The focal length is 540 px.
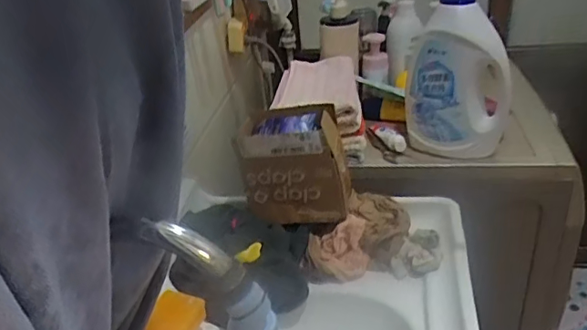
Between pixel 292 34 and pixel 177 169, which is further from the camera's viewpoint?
pixel 292 34

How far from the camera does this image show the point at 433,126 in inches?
38.64

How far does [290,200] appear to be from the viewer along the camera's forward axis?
0.821 m

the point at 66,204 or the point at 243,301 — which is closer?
the point at 66,204

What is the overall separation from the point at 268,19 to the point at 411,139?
1.388ft

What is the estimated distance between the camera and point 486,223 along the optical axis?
107.4 cm

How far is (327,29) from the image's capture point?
1.134m

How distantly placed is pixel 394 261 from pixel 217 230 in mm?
266

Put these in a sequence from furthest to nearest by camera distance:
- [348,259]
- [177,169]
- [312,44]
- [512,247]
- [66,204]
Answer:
1. [312,44]
2. [512,247]
3. [348,259]
4. [177,169]
5. [66,204]

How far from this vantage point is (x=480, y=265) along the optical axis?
3.871ft

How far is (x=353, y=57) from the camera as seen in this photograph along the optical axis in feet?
3.843

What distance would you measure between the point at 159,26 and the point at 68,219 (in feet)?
0.603

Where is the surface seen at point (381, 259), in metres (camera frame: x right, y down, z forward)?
(0.131, 0.140, 0.800)

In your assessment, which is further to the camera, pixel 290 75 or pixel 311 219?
pixel 290 75

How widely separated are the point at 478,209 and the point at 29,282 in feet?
2.892

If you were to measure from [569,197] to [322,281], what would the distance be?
534 millimetres

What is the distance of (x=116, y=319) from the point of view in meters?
0.546

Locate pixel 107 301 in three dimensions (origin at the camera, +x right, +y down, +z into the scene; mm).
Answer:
(-143, 104, 412)

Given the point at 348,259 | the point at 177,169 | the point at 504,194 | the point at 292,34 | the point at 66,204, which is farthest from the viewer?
the point at 292,34

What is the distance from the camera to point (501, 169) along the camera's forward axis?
3.064ft

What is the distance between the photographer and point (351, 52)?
1184mm

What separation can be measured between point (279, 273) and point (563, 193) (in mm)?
576

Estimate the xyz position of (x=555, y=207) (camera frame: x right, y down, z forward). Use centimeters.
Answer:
(50.3, 8.1, 103.3)
